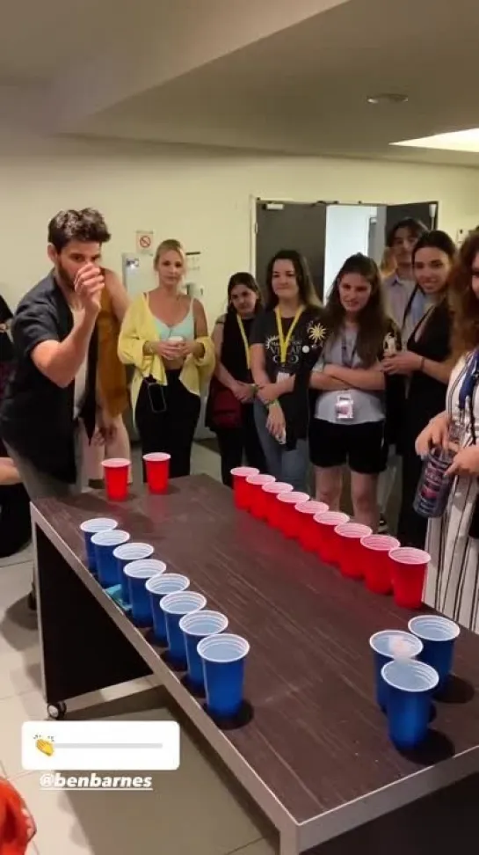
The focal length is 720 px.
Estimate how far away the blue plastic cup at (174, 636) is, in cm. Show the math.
Edge pixels: (197, 592), (172, 662)
Actual size ≈ 13.3 cm
Apparent size = √((197 − 172)² + (662 − 592)²) = 74 px
Depth = focal length × actual size ÷ apparent size = 720 × 13.3 ÷ 74 = 129.4 cm
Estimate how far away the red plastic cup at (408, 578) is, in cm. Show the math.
Edge pixels: (408, 546), (408, 609)
Actual size ≈ 11.9 cm
Apparent size = 609 − 546 = 63 px
Depth = focal length × actual size ÷ apparent size = 720 × 11.9 ÷ 63 = 136.0 cm
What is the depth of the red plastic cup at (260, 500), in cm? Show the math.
Edge pixels: (265, 474), (254, 517)
Actual size ≈ 11.6 cm
Apparent size = √((265 − 254)² + (517 − 474)²) = 44 px
Depth = focal length × actual size ÷ apparent size = 720 × 11.6 ÷ 44 = 189.8 cm
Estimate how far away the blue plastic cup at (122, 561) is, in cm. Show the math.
Edge pixels: (151, 545), (123, 601)
Actual size ≈ 13.5 cm
Apparent size = √((151 − 123)² + (601 − 545)²) = 63 px
Depth = focal length × actual size ÷ apparent size = 720 × 13.5 ÷ 63 = 154.3 cm
